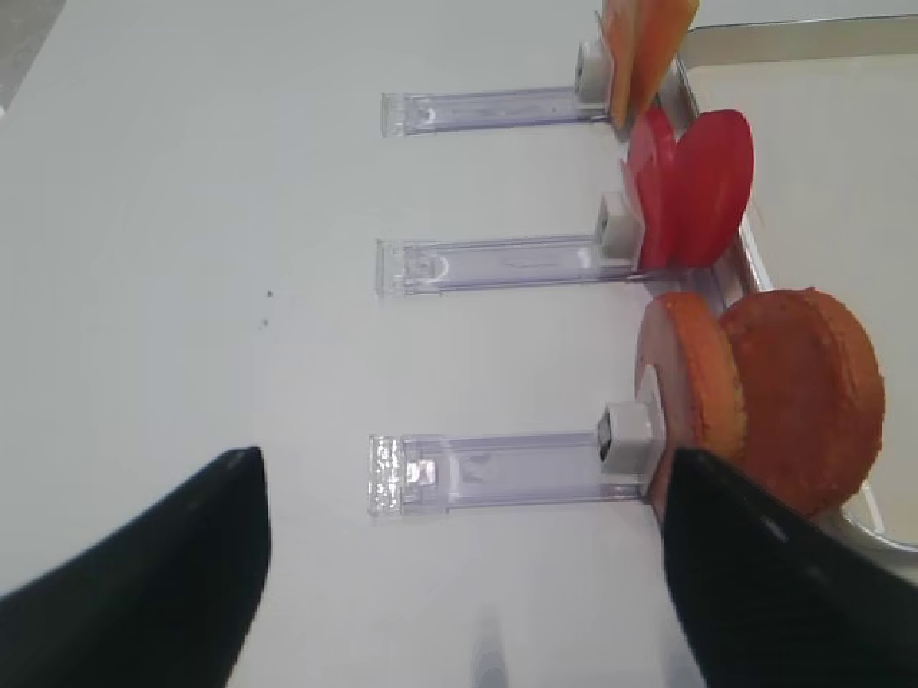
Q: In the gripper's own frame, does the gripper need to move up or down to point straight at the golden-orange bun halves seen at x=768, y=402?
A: It's down.
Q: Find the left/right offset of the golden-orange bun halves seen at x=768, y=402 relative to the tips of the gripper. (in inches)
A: 4.9 in right or so.
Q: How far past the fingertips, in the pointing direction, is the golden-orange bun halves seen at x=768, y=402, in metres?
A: 0.146 m ahead.
